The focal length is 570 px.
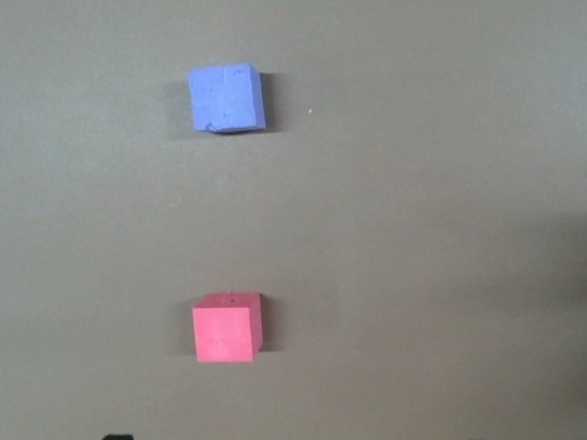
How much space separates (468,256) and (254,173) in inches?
9.84

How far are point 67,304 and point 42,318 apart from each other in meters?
0.036

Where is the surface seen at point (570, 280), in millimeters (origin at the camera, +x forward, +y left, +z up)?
(593, -304, -67)

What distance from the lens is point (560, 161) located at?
581mm

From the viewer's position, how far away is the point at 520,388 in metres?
0.613

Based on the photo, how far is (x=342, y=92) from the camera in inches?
23.64

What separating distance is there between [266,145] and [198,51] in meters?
0.120

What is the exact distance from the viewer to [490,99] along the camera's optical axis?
1.911 feet

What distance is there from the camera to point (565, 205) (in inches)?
23.03

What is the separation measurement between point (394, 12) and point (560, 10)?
6.60 inches

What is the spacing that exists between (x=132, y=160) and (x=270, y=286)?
0.672 feet

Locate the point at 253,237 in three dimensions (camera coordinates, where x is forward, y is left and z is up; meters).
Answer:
(0.630, 0.043, -0.020)

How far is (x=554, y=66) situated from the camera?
1.873 feet

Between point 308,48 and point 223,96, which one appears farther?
point 308,48

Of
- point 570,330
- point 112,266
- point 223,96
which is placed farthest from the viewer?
point 112,266

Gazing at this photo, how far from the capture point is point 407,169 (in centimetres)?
60.1

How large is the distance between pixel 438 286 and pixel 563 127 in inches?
8.42

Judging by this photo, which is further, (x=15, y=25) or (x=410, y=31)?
(x=15, y=25)

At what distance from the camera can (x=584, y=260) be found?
589mm

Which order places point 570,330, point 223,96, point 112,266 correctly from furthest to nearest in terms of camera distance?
point 112,266 > point 570,330 > point 223,96

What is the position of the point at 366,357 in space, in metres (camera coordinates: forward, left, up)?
(0.631, -0.084, -0.158)

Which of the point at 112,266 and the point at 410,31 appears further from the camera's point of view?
the point at 112,266

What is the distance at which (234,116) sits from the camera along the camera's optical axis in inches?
22.03
